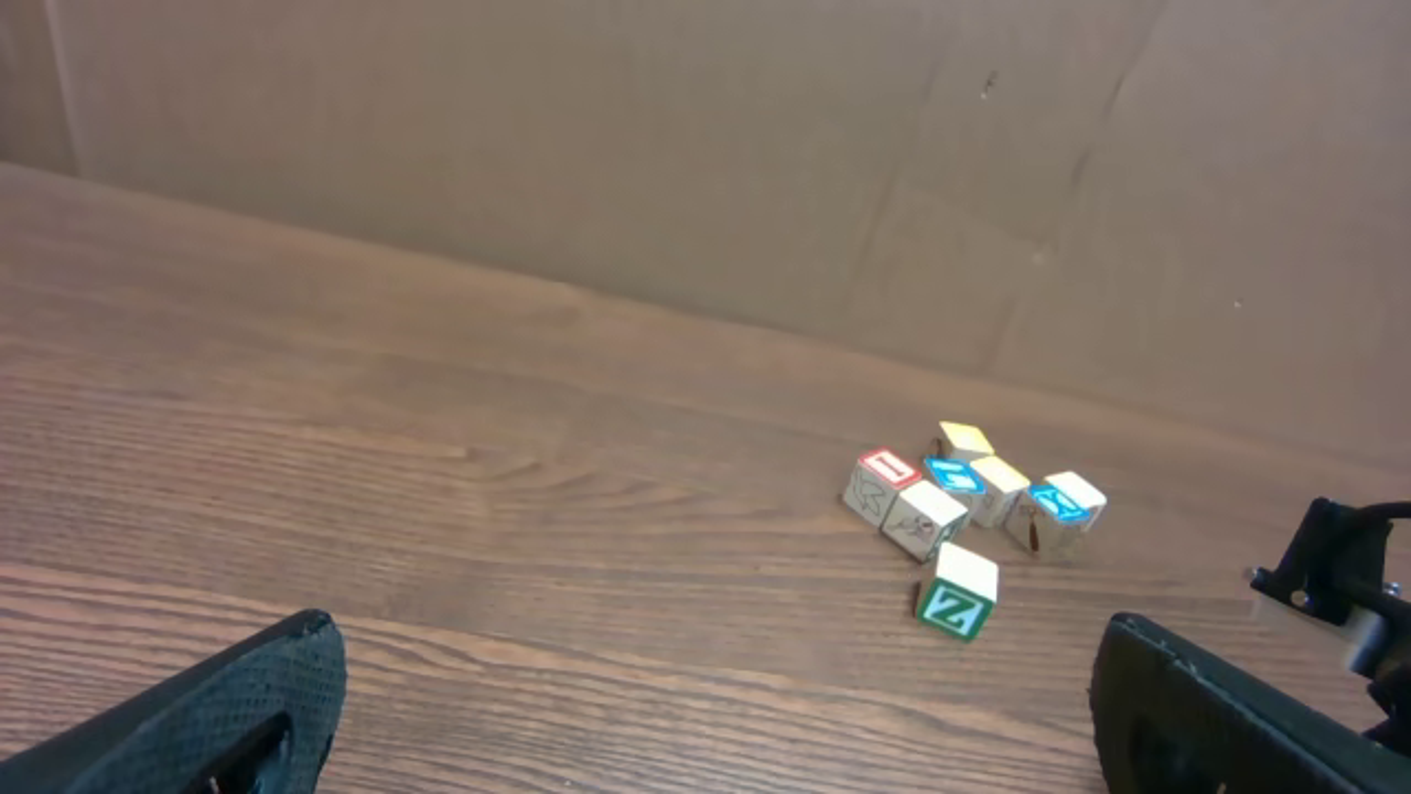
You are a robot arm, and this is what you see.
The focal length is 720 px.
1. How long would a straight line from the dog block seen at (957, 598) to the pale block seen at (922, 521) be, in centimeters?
I get 5.5cm.
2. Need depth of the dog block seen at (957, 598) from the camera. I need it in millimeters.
Approximately 347mm.
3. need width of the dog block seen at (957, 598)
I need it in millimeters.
It measures about 32mm.
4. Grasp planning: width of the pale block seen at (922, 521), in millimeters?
Looks like 34mm.
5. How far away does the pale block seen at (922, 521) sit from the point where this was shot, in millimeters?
About 393mm.
